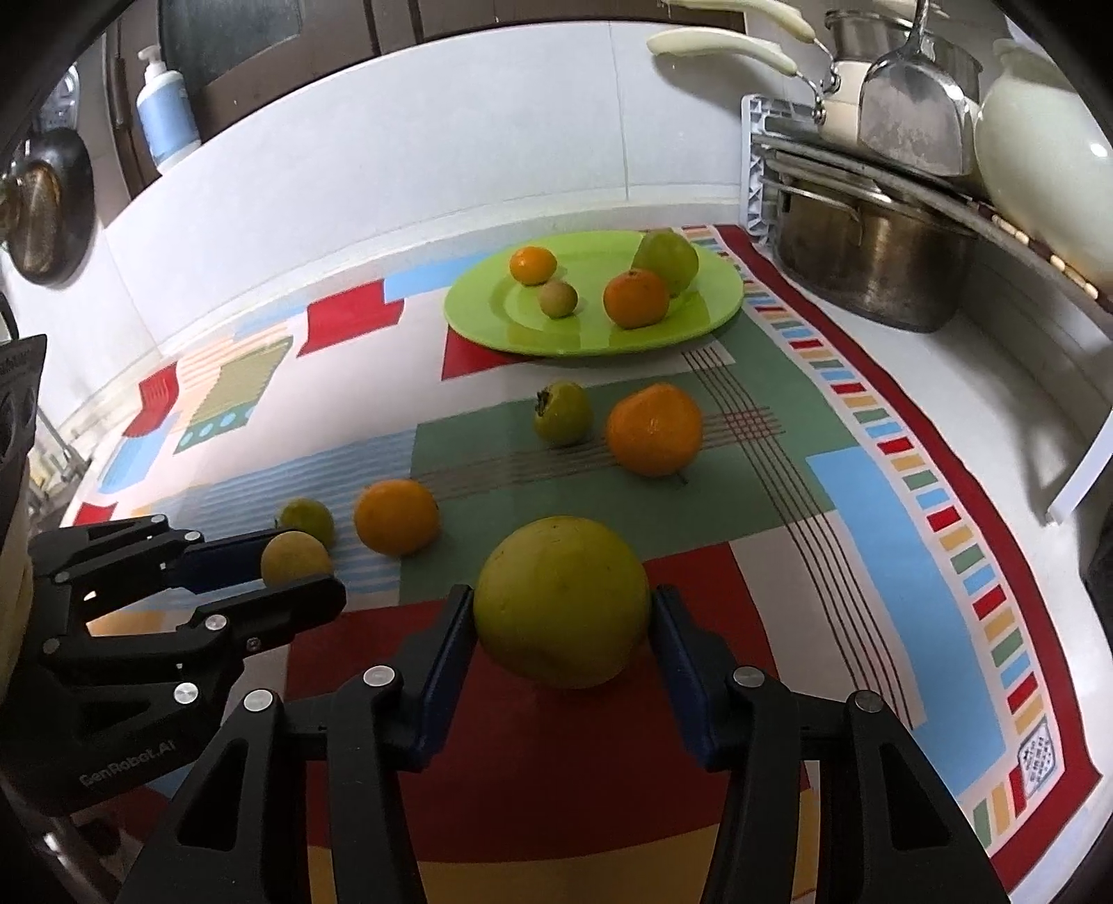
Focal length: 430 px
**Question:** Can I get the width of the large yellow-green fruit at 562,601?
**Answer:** 4.6 cm

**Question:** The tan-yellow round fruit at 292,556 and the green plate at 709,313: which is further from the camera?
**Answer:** The green plate

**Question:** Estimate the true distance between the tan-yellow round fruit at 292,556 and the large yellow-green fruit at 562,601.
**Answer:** 9.8 cm

